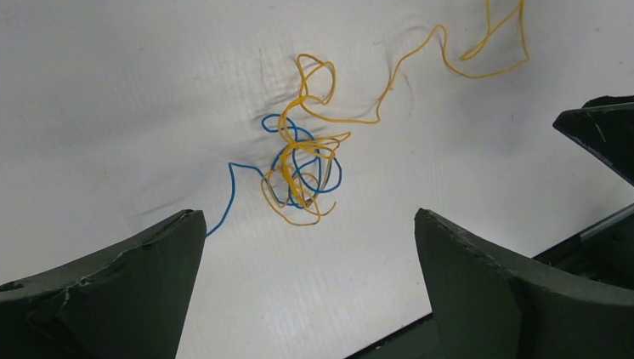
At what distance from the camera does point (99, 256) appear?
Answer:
9.2 centimetres.
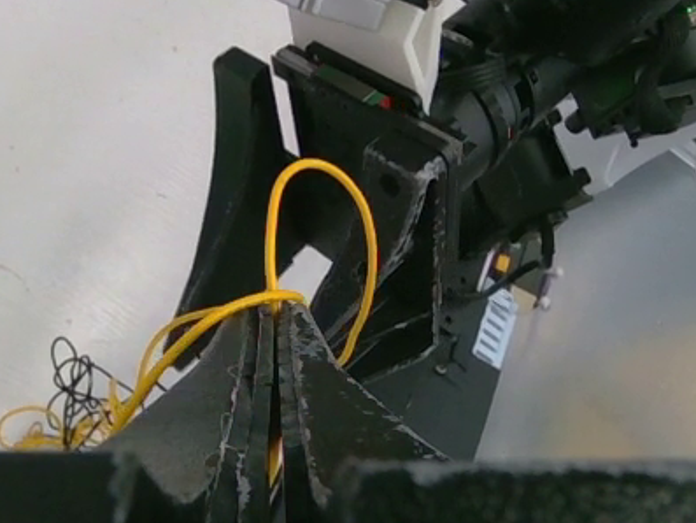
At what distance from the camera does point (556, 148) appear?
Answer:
54.4 centimetres.
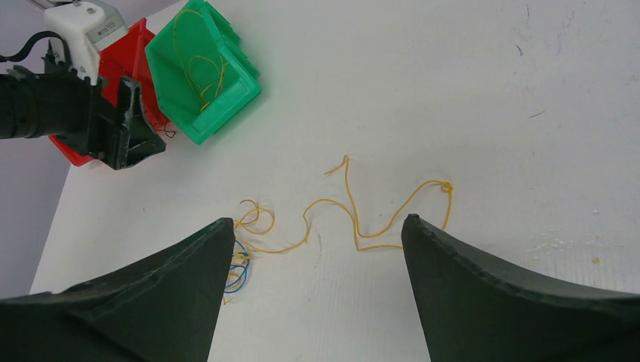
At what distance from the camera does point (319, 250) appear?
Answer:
33.9 centimetres.
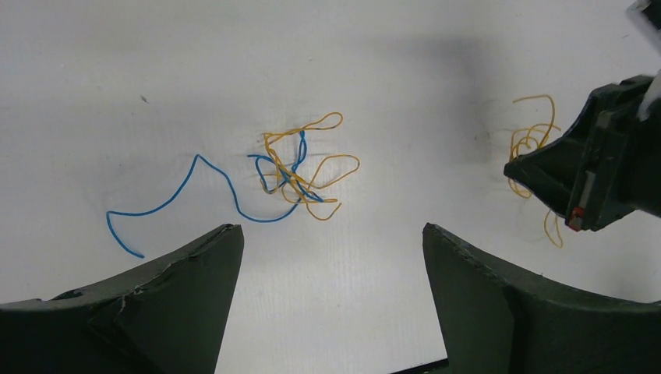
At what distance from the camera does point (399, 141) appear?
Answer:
32.6 centimetres.
